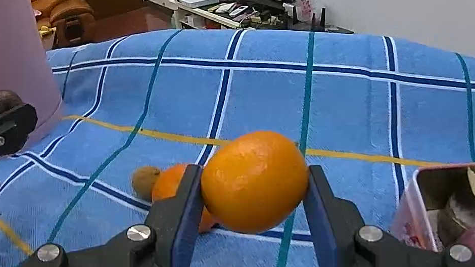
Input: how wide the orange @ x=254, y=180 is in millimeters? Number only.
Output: 37
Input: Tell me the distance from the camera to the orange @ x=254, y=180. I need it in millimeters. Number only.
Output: 98
